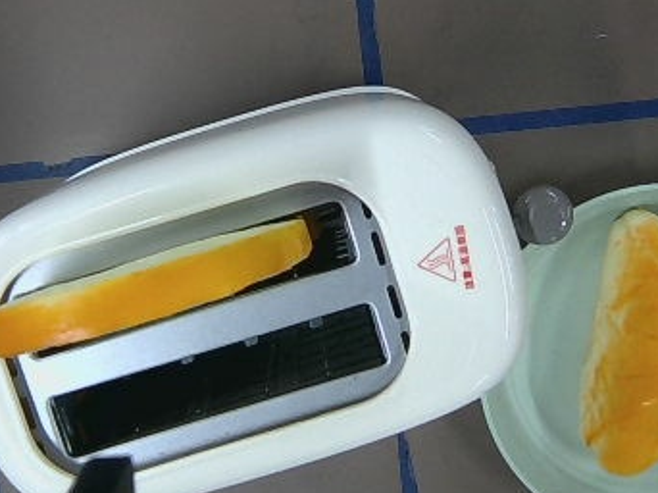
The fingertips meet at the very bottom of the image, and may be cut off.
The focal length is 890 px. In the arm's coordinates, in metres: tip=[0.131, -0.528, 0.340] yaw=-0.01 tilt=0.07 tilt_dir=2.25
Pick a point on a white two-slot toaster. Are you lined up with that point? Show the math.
White two-slot toaster: pixel (393, 328)
Spot straight below the gripper: (388, 279)
Offset right in the picture ≈ 0.001 m
Offset up in the picture ≈ -0.019 m
Picture right, in the arm's axes = (cos(yaw), sin(yaw)) = (cos(-0.01), sin(-0.01)) = (1.000, -0.010)
Picture up, in the arm's axes = (-sin(yaw), cos(yaw)) = (0.010, 1.000)
Move = offset right * picture right + offset up * picture up = 0.001 * (1.000, -0.010) + (-0.019) * (0.010, 1.000) = (0.001, -0.019) m
Goal = tip + move = (0.131, -0.528) + (0.001, -0.019) = (0.132, -0.547) m
Distance to move = sqrt(0.001^2 + (-0.019)^2) = 0.019 m
Lined up (within 0.02 m)? 0.019 < 0.02, so yes
